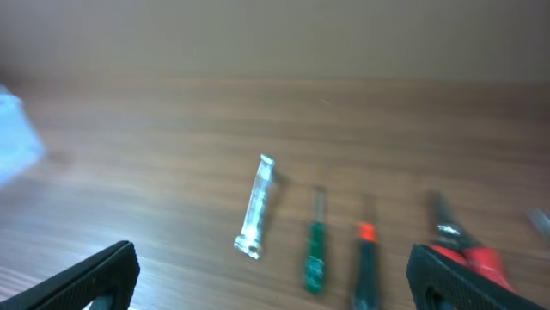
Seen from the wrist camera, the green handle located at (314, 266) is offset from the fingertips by 0.037 metres to the right.
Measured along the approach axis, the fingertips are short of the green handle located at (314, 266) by 0.114 metres.
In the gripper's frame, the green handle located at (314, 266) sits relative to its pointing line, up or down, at 0.124 metres down.
